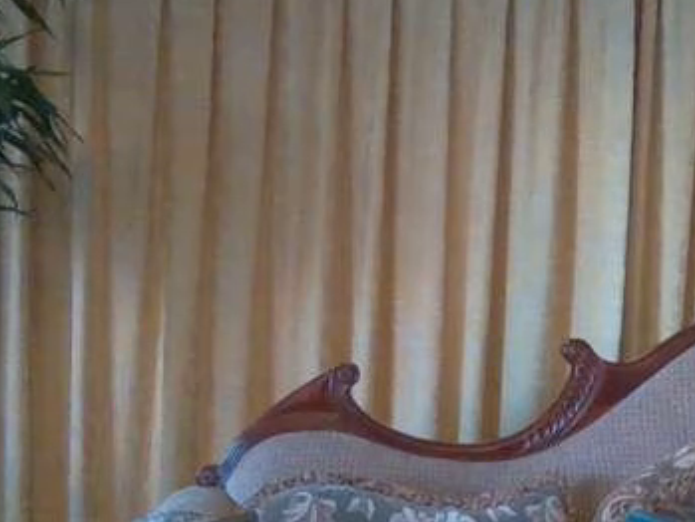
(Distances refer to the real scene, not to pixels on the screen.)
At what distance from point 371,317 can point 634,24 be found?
1201 mm

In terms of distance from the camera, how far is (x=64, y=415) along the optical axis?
2433 millimetres

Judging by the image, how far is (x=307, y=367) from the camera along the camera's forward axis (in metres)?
2.40

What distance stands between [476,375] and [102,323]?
1.17 m

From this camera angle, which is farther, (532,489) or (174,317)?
(174,317)

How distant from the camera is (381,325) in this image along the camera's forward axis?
241.8 centimetres

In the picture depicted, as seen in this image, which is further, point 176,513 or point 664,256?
point 664,256

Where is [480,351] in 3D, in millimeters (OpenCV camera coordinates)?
(415, 281, 2397)

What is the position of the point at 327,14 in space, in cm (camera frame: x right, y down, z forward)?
(-5.5, -73.7, 246.0)

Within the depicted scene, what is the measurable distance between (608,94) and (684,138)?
0.929 feet

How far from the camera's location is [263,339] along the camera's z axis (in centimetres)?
243.8

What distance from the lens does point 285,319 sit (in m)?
2.44

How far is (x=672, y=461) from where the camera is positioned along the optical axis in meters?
1.63

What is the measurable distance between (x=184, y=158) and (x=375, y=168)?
0.58 metres

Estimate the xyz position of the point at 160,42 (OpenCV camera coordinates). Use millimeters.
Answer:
(-558, -651, 2480)

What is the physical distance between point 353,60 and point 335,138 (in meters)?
0.24

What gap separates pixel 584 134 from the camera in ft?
7.88

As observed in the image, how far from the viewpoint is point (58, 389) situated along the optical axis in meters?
2.44

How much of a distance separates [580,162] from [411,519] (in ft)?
4.28

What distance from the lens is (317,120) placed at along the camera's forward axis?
2449mm
